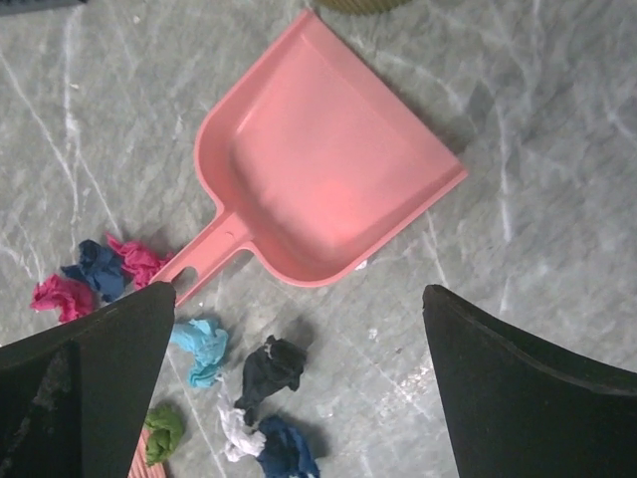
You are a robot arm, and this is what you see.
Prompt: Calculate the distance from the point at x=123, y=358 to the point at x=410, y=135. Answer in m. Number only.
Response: 0.207

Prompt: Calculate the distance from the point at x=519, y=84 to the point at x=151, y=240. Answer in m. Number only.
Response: 0.280

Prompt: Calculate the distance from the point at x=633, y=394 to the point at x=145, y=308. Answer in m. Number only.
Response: 0.115

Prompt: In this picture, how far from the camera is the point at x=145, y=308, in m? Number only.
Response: 0.126

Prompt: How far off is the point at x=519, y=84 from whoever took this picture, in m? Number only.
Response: 0.247

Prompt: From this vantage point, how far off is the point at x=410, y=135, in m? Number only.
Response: 0.262

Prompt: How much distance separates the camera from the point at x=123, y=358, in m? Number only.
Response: 0.111

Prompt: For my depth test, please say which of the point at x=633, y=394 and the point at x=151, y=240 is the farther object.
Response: point at x=151, y=240

